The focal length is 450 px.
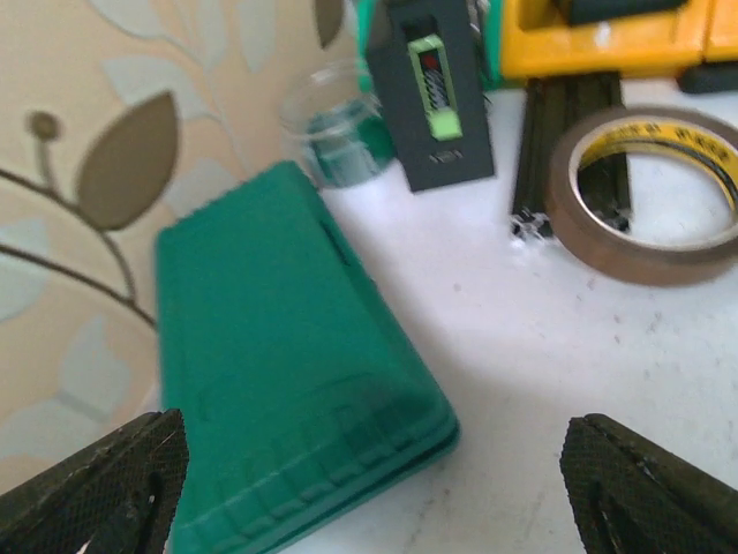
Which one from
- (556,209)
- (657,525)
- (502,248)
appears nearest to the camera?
(657,525)

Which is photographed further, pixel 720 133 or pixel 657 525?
pixel 720 133

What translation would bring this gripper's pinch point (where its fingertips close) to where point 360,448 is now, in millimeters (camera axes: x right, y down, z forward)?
(-7, 28, 71)

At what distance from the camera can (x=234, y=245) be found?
27.4 cm

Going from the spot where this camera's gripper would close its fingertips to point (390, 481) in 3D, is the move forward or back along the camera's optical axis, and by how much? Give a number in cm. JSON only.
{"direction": "forward", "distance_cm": 8.3}

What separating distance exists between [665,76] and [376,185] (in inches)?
8.30

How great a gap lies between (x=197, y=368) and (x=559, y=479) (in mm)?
170

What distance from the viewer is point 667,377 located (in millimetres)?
188

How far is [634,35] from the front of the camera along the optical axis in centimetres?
28.5

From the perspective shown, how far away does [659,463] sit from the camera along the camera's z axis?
67 mm

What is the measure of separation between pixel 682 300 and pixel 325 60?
1.342 feet

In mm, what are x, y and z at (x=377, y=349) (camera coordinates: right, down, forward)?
(1, 28, 187)

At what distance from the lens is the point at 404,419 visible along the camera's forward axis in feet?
0.55

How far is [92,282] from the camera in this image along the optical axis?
0.30 metres

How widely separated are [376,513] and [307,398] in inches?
2.35

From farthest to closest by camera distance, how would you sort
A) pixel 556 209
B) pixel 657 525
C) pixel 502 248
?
pixel 502 248, pixel 556 209, pixel 657 525

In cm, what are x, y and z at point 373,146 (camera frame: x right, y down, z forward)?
(-0.2, -9.9, 32.5)

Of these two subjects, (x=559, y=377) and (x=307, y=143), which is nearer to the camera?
(x=559, y=377)

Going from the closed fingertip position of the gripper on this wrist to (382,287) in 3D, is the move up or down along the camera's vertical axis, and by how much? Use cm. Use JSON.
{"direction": "up", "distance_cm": 3.0}

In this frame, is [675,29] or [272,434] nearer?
[272,434]

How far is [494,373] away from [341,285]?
8.4cm

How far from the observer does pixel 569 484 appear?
0.306 ft

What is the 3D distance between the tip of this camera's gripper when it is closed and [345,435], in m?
0.08

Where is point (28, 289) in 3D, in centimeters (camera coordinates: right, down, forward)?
(-20.8, 0.4, 26.5)

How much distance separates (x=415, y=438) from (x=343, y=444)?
2.7cm

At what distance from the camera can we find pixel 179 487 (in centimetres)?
9.3

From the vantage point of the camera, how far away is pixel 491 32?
32.2cm
